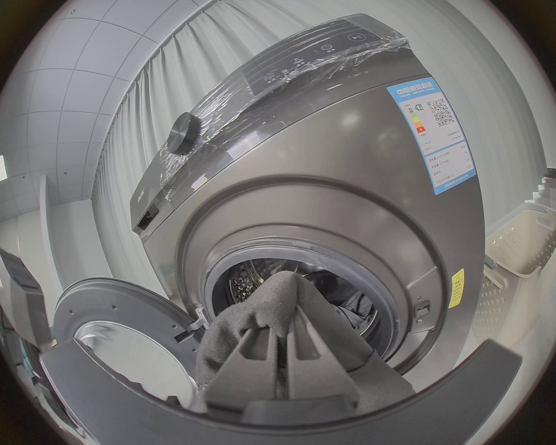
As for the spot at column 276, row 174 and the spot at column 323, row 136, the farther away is the spot at column 276, row 174.
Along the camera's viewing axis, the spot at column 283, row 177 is 14.7 cm out.
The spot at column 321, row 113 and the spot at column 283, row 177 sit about 7.2 cm from each other.
